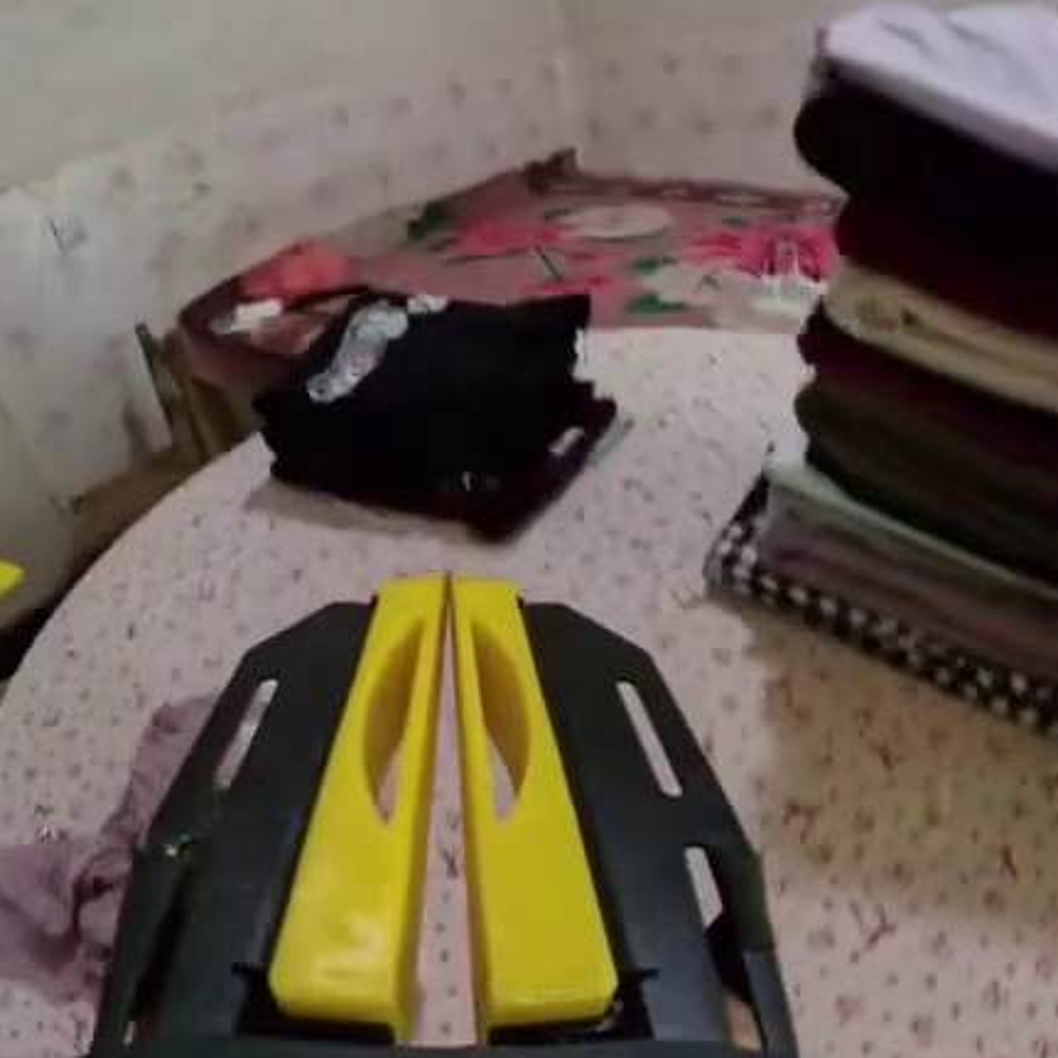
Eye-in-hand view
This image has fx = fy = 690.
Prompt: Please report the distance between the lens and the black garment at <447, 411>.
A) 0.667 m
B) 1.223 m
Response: A

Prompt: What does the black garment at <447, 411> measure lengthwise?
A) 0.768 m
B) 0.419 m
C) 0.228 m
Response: B

